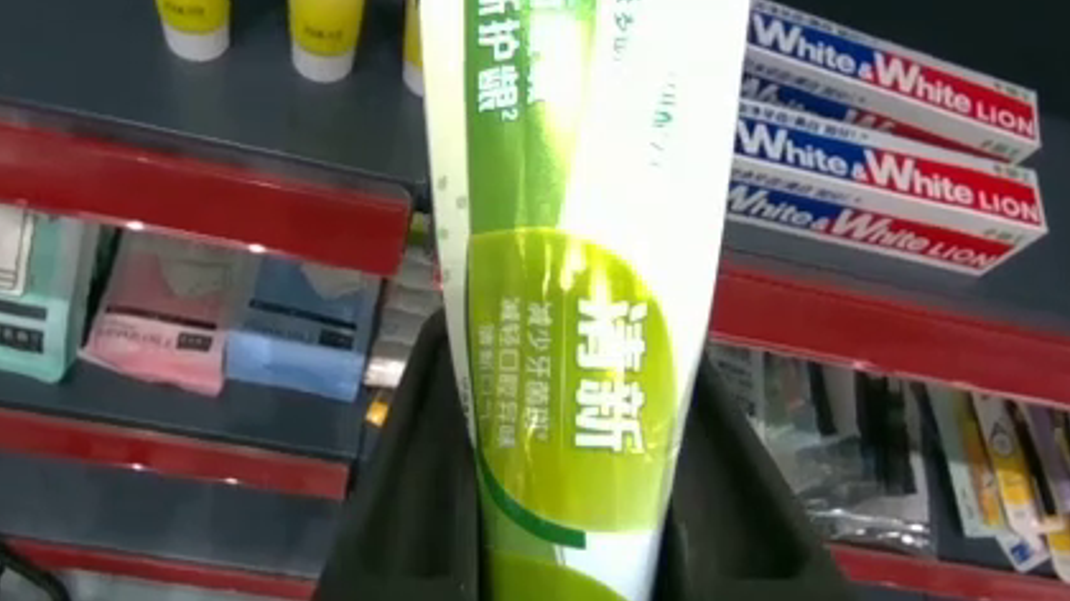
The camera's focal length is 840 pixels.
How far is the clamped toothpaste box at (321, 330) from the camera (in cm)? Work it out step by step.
Actual span ≈ 11.2 cm
Edges: (243, 315), (368, 340)
Apparent span = √((368 − 243)² + (340 − 315)²) = 127 px
Depth = focal length × actual span / apparent span = 840 × 11.2 / 127 = 74.1 cm
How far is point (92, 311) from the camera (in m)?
0.735
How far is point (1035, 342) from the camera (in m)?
0.415
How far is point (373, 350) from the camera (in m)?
0.758
